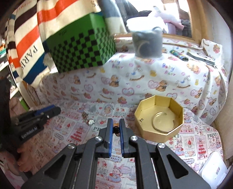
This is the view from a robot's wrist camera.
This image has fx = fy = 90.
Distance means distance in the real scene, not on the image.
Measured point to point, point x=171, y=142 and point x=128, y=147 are 5.9 inches apart.
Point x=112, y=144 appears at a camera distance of 7.3 inches.
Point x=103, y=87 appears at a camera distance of 10.7 inches.
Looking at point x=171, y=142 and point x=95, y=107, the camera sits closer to point x=171, y=142.
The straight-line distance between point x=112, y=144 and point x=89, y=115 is 5.1 inches.
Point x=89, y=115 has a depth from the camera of 10.8 inches.
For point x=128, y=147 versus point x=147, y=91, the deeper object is point x=147, y=91.
